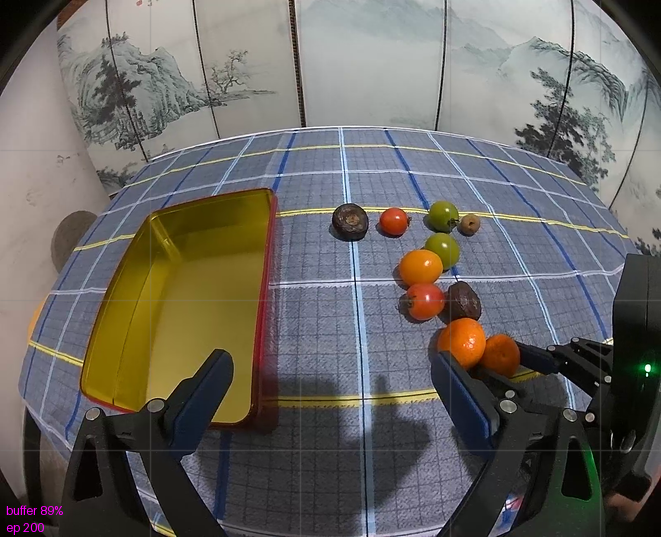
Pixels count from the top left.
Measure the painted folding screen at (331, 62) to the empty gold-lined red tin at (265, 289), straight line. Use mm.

845

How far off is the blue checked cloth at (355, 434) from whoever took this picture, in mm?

155

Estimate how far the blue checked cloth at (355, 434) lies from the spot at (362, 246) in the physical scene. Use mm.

183

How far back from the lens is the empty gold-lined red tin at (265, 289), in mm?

175

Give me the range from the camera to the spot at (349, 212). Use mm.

262

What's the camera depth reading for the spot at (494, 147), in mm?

478

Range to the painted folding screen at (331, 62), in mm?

611

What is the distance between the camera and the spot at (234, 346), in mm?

201

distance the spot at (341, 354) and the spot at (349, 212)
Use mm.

147

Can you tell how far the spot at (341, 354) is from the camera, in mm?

195

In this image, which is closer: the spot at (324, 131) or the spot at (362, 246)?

spot at (362, 246)

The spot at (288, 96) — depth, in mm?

735

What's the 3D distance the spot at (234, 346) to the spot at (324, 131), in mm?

495

